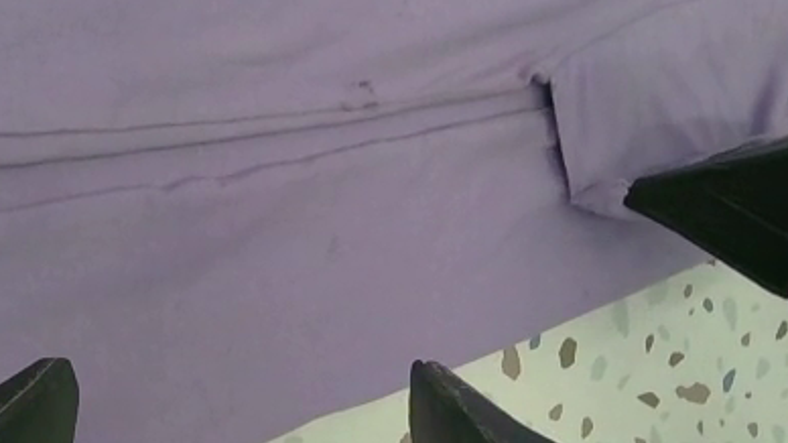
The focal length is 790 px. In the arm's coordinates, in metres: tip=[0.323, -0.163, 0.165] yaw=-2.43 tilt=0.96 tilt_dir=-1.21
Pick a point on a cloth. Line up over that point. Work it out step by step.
Cloth: at (236, 129)
Spot straight below the gripper: (64, 324)
Error right in the picture ≈ 0.067 m
Error up in the picture ≈ 0.077 m
Picture right, in the arm's axes = (cos(yaw), sin(yaw)) = (cos(-2.43), sin(-2.43)) = (-0.757, -0.653)
Picture up, in the arm's axes = (-sin(yaw), cos(yaw)) = (0.653, -0.757)
Move = error right × picture right + error up × picture up = 0.067 × (-0.757, -0.653) + 0.077 × (0.653, -0.757) = (0.000, -0.102) m
Target = tip + move = (0.323, -0.163) + (0.000, -0.102) = (0.323, -0.265) m
Distance to move = √(0.000² + (-0.102)²) = 0.102 m
Lined up before moving (within 0.02 m)? 0.102 ≥ 0.02, so no
